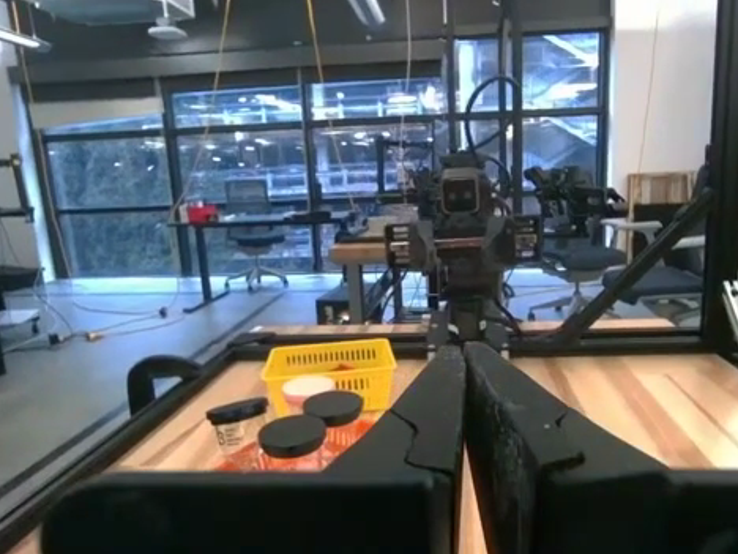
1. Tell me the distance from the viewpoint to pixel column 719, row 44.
I'd estimate 0.624 m.
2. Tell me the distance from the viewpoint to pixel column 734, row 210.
I'd estimate 0.646 m.
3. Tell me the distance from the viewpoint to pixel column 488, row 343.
I'd estimate 0.739 m.
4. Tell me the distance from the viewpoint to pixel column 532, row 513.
I'd estimate 0.061 m.
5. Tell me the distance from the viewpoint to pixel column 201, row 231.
I'd estimate 4.685 m.
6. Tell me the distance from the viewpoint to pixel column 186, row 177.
I'd estimate 4.816 m.
